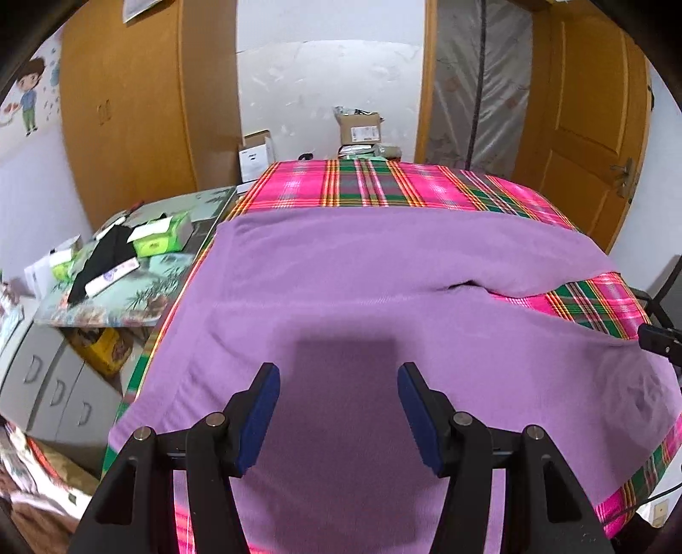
Does the purple garment at pixel (383, 277) appear deeper in the image than the cluttered side worktop at pixel (141, 290)? Answer: No.
If you stretched a string from the purple garment at pixel (383, 277) straight to the cluttered side worktop at pixel (141, 290), how long would it be? Answer: About 47.3 centimeters.
Estimate depth: the spot at pixel (486, 272). Answer: About 22.6 centimeters.
